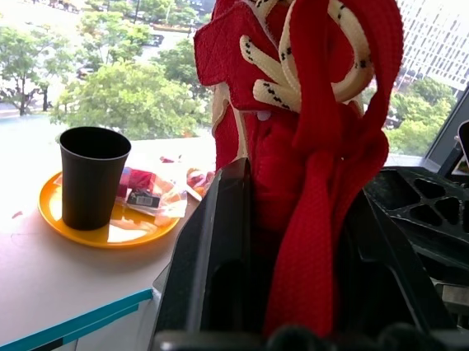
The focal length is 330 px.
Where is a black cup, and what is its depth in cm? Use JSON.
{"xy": [90, 185], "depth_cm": 44.3}
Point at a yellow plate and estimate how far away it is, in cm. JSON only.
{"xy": [132, 227], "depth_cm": 50.4}
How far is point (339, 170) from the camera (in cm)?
6.9
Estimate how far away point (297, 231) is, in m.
0.061
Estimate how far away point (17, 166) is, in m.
0.543
